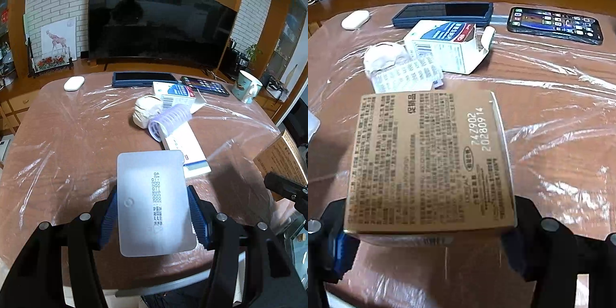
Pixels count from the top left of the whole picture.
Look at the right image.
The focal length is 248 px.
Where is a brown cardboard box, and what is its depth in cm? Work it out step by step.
Position in the image: (427, 162)
Opposite edges: (350, 164), (509, 156)
Apparent size = √((509 − 350)² + (164 − 156)²) = 159 px
Real size ≈ 5.6 cm
Depth = focal length × real size ÷ apparent size = 248 × 5.6 ÷ 159 = 8.7 cm
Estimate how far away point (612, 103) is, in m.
0.209
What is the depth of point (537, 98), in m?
0.235
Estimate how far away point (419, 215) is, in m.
0.073
